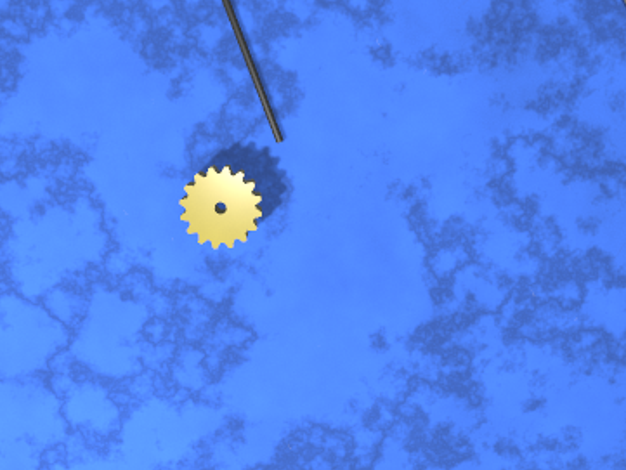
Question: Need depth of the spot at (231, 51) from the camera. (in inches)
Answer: 15.7 inches

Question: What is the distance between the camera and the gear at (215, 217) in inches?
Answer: 15.3 inches

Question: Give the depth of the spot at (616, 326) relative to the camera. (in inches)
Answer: 17.2 inches

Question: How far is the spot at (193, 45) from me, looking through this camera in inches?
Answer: 15.7 inches

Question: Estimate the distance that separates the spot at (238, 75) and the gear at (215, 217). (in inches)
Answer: 3.0 inches

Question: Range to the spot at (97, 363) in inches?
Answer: 16.5 inches

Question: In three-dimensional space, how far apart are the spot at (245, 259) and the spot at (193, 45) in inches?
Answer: 4.6 inches

